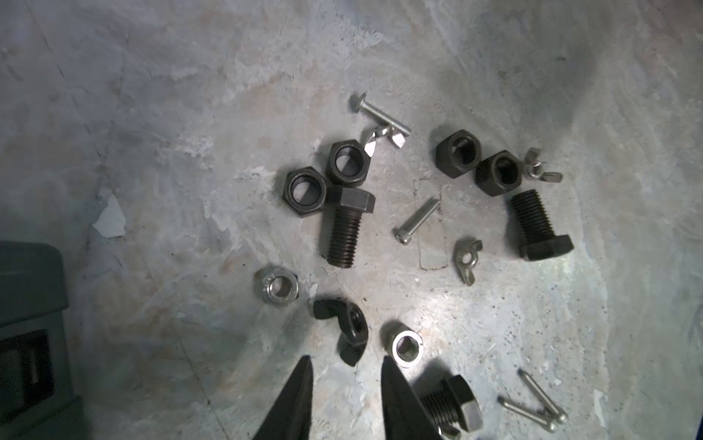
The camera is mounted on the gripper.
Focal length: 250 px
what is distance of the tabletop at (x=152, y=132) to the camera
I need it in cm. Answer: 13.5 centimeters
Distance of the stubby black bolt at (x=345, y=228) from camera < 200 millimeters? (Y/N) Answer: Y
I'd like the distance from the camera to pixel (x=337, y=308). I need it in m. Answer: 0.133 meters
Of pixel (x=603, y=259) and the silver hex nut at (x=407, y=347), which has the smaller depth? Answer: The silver hex nut at (x=407, y=347)
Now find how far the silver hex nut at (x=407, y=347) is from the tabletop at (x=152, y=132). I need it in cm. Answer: 18.5 centimeters
